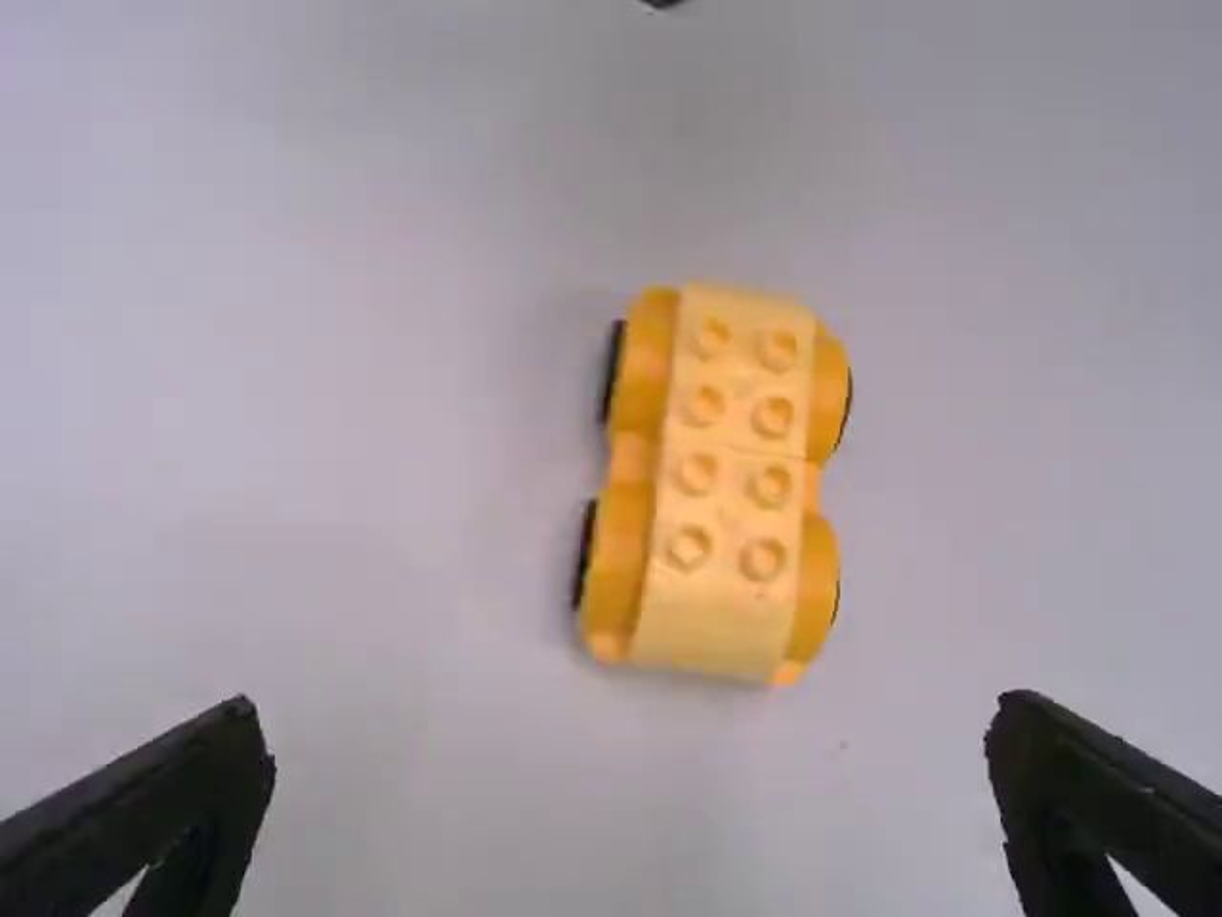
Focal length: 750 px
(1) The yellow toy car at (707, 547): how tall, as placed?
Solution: ~4.2 centimeters
